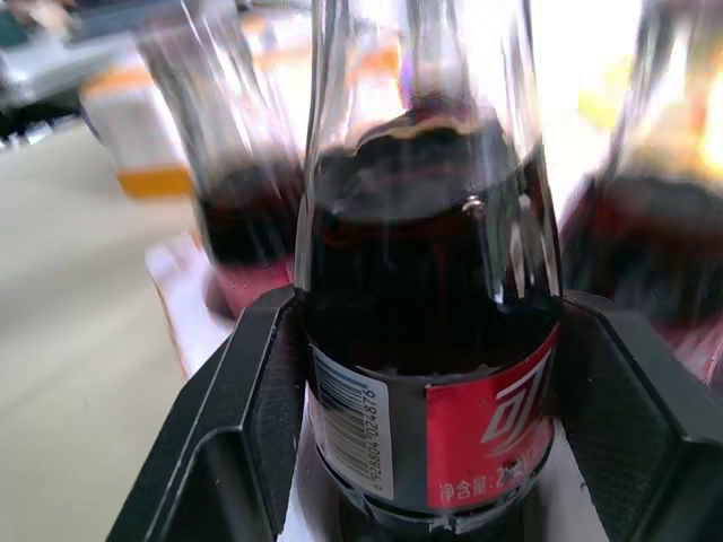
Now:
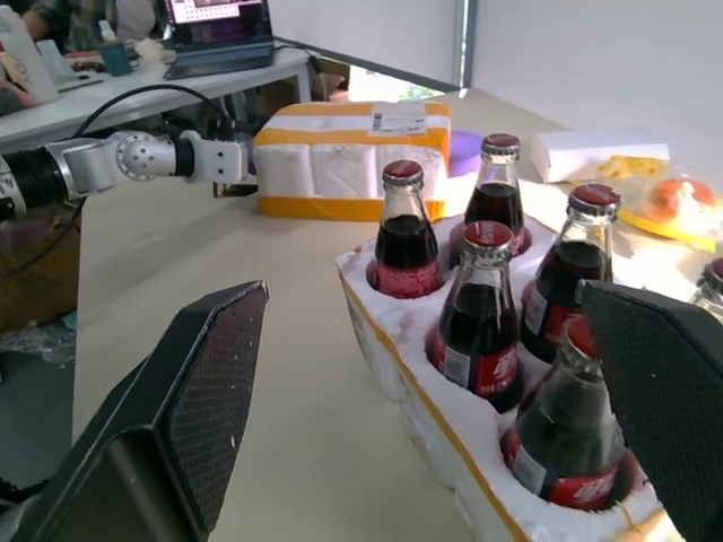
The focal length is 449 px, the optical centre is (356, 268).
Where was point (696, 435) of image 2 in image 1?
on the gripper
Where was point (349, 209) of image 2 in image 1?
hidden
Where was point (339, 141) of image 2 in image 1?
hidden
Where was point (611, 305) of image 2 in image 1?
on the gripper
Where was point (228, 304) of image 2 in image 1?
on the gripper
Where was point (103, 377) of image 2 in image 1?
out of view
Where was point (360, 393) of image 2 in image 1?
hidden
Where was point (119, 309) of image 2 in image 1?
out of view
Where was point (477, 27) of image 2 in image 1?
out of view
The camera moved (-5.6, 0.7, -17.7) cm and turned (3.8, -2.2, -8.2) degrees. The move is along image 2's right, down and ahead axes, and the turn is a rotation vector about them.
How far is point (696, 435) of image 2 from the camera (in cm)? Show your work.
Same point in image 1: it moves with the camera, so can't triangulate
Depth by eye ≈ 6.5 cm
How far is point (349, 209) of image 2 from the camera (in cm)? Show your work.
Same point in image 1: hidden, so can't triangulate
Depth by eye ≈ 55.3 cm
